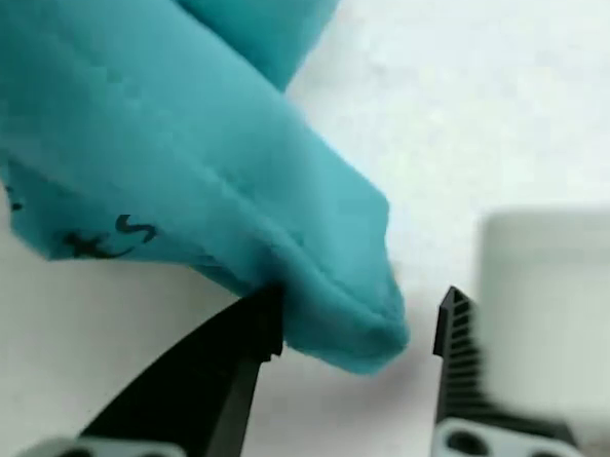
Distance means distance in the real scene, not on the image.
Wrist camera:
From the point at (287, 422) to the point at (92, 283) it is 8.4 cm.
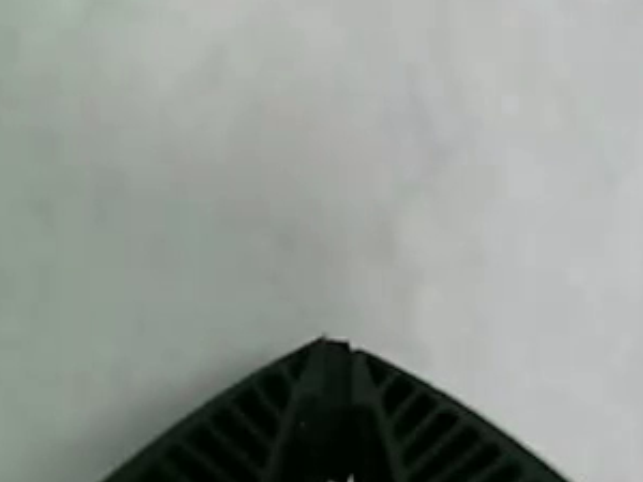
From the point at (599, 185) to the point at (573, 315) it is 1.8 cm.
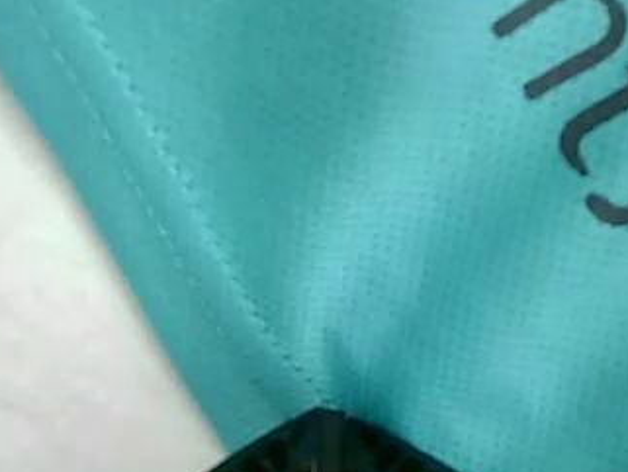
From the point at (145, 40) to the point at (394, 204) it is 3.8 cm.
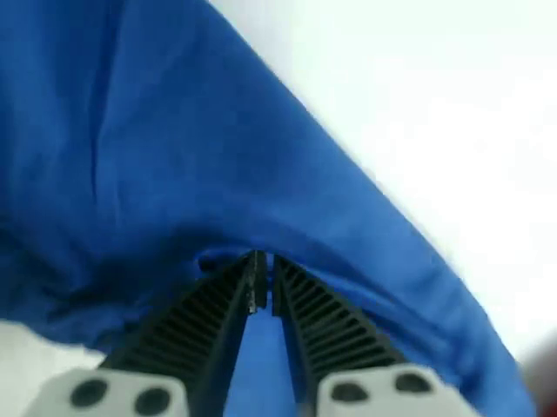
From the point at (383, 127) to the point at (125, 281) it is 11.4 cm.
